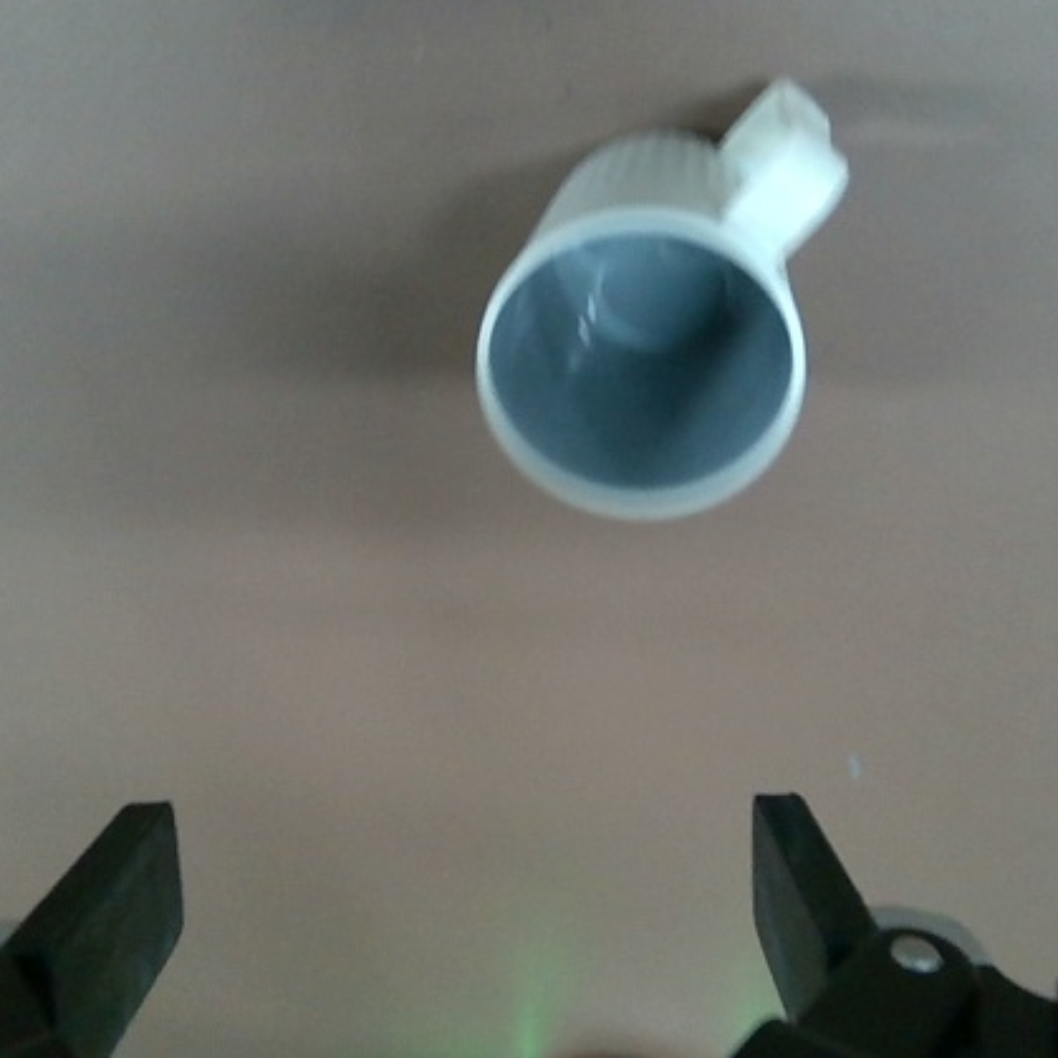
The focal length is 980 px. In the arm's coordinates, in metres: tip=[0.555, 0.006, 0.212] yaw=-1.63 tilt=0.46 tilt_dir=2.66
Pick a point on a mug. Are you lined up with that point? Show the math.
Mug: at (647, 352)
Going straight down, the gripper lands at: (614, 325)
Offset right in the image ≈ 0.013 m
Offset up in the image ≈ -0.008 m
Image right, in the arm's axes = (cos(yaw), sin(yaw)) = (cos(-1.63), sin(-1.63)) = (-0.059, -0.998)
Image up, in the arm's axes = (-sin(yaw), cos(yaw)) = (0.998, -0.059)
Move = offset right × image right + offset up × image up = 0.013 × (-0.059, -0.998) + (-0.008) × (0.998, -0.059) = (-0.009, -0.013) m
New position = tip + move = (0.555, 0.006) + (-0.009, -0.013) = (0.546, -0.007) m
Length of the move = √((-0.009)² + (-0.013)²) = 0.016 m
Lined up (within 0.02 m)? 0.016 < 0.02, so yes
